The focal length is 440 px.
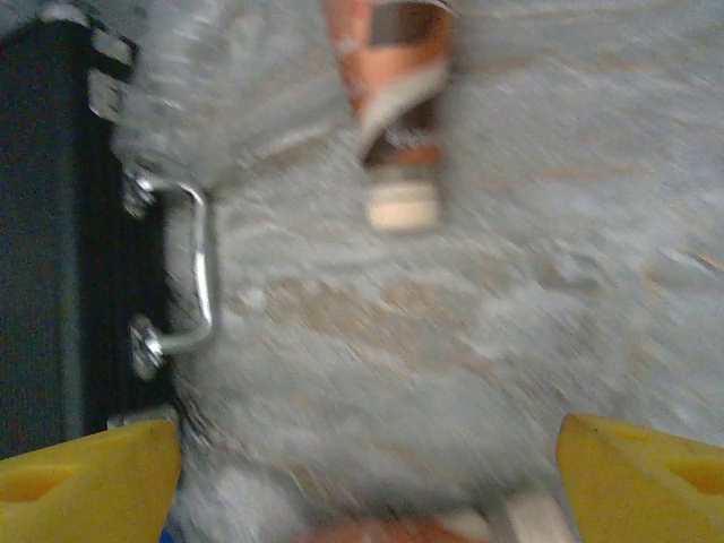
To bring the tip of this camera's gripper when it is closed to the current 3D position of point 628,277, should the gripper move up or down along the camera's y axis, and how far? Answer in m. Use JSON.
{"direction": "up", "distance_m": 0.033}

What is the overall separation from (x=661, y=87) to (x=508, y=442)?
163mm

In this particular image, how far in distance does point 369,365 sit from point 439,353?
3.8 centimetres

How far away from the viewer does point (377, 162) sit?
19.1 centimetres

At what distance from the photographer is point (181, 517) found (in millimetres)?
275

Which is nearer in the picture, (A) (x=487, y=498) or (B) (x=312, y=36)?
(A) (x=487, y=498)

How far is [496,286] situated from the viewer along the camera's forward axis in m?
0.202

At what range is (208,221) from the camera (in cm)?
27.3

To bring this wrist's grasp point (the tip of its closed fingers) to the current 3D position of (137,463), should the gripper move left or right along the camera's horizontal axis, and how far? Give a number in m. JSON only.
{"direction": "left", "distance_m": 0.042}

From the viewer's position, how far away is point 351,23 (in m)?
0.178

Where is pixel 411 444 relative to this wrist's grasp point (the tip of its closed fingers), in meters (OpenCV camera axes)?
(0.022, 0.049, 0.123)

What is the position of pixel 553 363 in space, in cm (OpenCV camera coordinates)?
(8.2, 4.0, 19.1)

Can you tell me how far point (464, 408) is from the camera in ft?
0.675

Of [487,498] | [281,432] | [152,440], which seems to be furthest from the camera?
[281,432]

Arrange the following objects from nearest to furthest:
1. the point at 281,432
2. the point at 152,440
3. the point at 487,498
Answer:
the point at 152,440 → the point at 487,498 → the point at 281,432

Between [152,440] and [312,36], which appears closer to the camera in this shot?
[152,440]

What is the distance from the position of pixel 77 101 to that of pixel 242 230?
112 millimetres

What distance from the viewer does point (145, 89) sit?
0.280 metres

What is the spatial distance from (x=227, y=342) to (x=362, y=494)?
0.115 meters

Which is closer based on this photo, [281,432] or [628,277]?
[628,277]

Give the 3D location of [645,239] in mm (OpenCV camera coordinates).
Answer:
(115, -13, 178)

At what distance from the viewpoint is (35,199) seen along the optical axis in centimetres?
24.3

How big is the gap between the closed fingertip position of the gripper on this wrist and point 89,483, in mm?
51

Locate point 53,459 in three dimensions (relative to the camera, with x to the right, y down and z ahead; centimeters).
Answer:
(-5.2, 3.1, 7.3)

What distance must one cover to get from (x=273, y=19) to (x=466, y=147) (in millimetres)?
146

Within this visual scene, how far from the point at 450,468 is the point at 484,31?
0.683ft

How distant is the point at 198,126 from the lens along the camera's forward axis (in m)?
0.281
